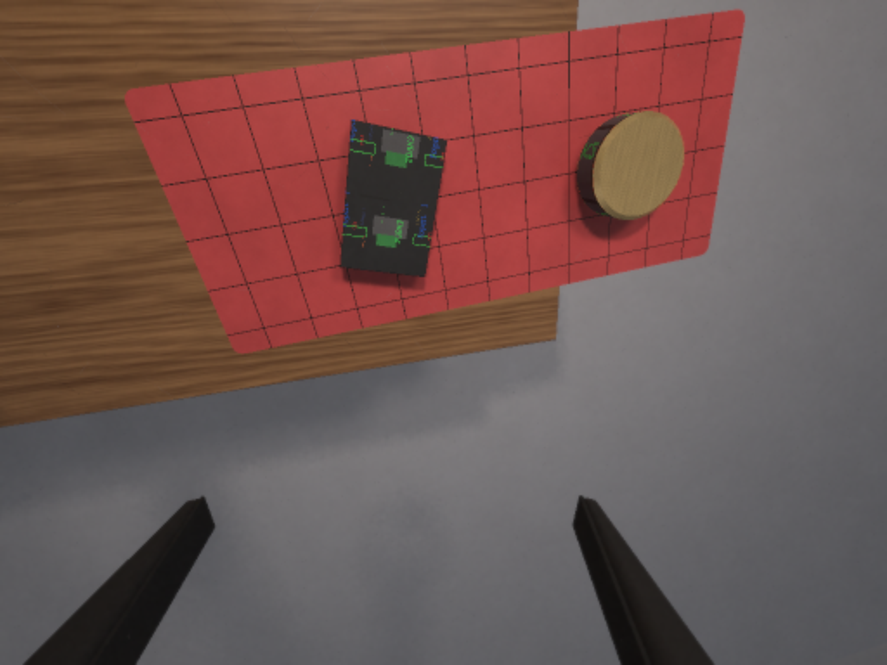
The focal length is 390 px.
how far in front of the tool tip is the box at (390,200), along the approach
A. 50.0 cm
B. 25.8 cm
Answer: B
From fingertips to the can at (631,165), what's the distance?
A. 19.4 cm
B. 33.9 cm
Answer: B
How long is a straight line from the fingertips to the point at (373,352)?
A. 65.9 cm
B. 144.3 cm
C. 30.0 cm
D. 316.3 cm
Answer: C
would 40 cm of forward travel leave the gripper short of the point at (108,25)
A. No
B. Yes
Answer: A
